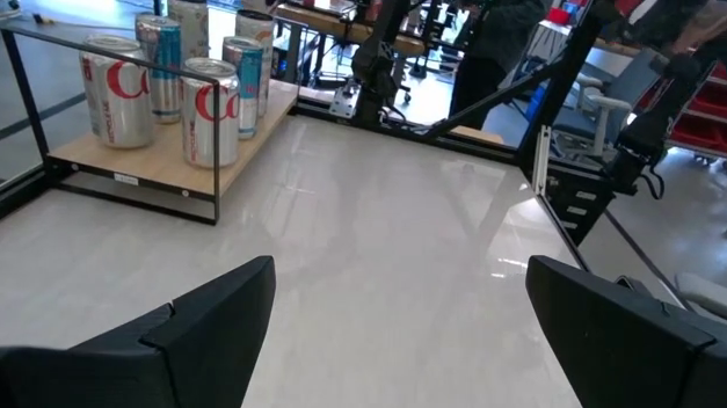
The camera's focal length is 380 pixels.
Question: At what distance from the camera does point (x=121, y=362) appear?
Answer: 5.0 centimeters.

Question: Now determine: point (x=43, y=218) or point (x=555, y=277), which is farther from the camera?
Answer: Point (x=43, y=218).

Question: Point (x=280, y=248) — depth?
Answer: 46.5 centimeters.

Question: Please compare point (x=326, y=195) and point (x=80, y=17) and say which is nearer to the camera.
Answer: Point (x=326, y=195).

Question: Give the 3D distance separating point (x=422, y=212) and point (x=280, y=248).
Answer: 26.1 centimeters.

Question: Need depth of point (x=422, y=212) from the camera.
Answer: 62.6 centimeters.

